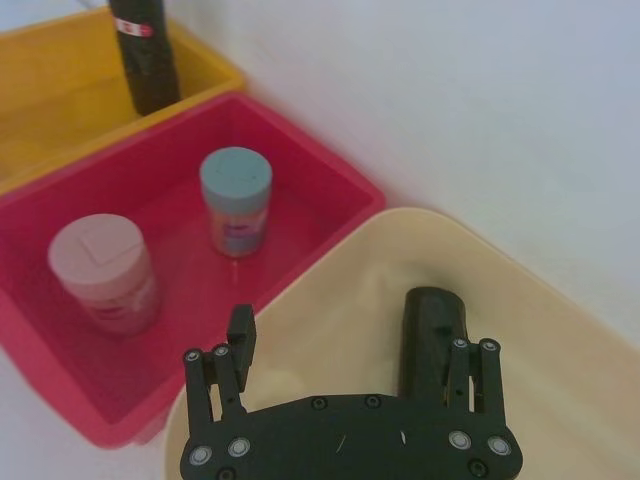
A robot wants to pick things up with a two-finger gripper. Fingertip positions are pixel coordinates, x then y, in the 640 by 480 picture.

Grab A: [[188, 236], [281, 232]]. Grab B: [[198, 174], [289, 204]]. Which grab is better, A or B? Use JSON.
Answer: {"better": "B", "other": "slips"}

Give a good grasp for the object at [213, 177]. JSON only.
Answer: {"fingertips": [[190, 201], [284, 197]]}

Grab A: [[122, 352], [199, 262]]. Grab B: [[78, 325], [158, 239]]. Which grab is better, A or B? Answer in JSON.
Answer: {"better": "B", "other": "slips"}

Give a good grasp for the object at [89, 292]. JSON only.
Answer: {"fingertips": [[54, 305], [165, 245]]}

